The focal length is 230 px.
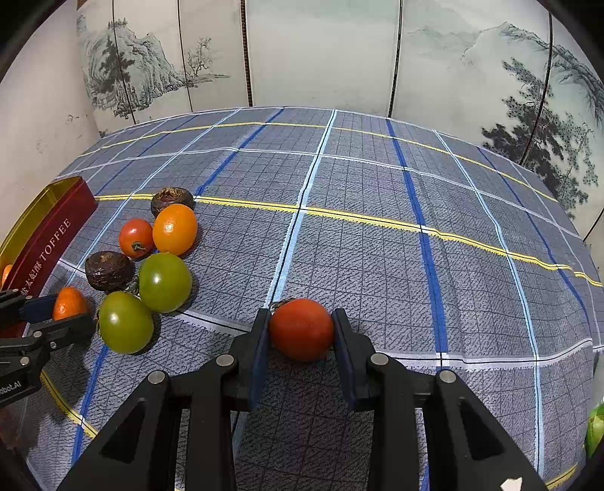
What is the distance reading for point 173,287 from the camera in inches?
4.50

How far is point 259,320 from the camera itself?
106mm

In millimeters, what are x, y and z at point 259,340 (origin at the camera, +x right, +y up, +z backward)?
(-17, -35, -91)

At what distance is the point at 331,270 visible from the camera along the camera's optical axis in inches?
5.93

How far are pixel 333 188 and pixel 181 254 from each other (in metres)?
0.145

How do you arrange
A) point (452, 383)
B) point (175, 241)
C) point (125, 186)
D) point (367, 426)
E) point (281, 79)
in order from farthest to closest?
point (281, 79) > point (125, 186) > point (175, 241) > point (367, 426) > point (452, 383)

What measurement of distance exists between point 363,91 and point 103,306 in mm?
816

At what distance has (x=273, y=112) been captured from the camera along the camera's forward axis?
15.20 inches

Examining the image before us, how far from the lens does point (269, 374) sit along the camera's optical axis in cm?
10.9

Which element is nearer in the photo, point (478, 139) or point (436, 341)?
point (436, 341)

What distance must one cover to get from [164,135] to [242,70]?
51.0cm

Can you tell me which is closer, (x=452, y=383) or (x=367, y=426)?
(x=452, y=383)

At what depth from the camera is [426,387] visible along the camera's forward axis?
0.207 ft

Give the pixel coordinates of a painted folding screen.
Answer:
(321, 53)

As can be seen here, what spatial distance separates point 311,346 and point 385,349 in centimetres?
4.7

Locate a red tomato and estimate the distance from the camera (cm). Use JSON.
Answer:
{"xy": [301, 328], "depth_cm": 9.9}

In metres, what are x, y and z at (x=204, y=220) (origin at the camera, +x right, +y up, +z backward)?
(-0.081, 0.031, -0.185)

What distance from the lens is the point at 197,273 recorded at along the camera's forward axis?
0.492ft

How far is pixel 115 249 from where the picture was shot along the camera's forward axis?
166 millimetres
